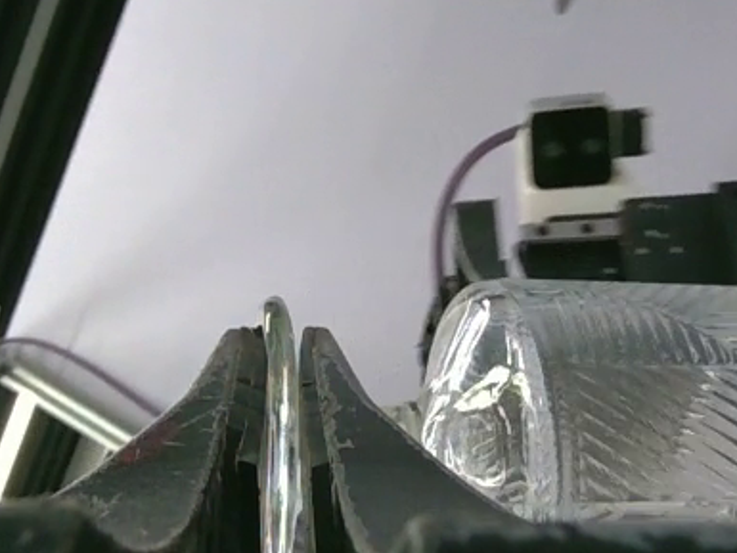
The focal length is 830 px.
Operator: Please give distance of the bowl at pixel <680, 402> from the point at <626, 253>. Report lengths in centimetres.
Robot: 24.9 centimetres
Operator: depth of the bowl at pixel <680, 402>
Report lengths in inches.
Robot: 5.6 inches
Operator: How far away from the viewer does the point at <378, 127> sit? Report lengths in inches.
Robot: 34.1 inches
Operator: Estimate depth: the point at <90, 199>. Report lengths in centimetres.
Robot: 96.7 centimetres
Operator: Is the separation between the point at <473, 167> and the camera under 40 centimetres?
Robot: no
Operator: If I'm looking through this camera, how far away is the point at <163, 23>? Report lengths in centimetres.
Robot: 90.9 centimetres
